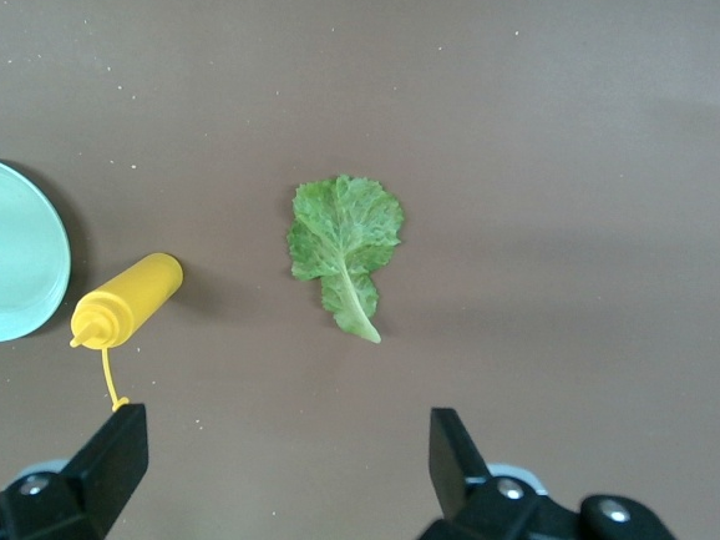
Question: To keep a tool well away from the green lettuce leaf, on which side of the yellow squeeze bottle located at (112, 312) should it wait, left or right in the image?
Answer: left

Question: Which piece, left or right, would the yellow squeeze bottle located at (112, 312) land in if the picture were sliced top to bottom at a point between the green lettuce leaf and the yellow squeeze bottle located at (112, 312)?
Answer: left

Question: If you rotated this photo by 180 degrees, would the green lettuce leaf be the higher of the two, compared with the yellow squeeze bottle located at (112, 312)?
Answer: no

